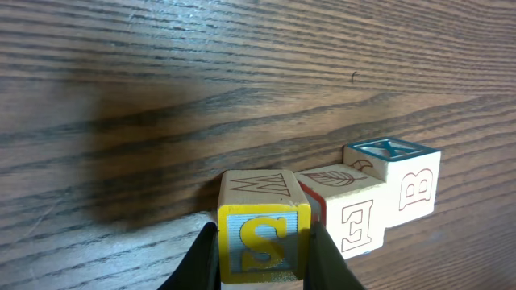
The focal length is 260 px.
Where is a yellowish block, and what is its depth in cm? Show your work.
Location: (264, 206)
Endpoints: (219, 227), (309, 224)
Size in pixels = √((309 - 219)² + (227 - 224)²) = 90 px
Real size ≈ 2.9 cm
Depth = focal length × real size / size in pixels = 260 × 2.9 / 90 = 8.4 cm
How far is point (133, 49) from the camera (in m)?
0.087
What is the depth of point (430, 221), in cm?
17.2
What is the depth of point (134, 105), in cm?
9.1
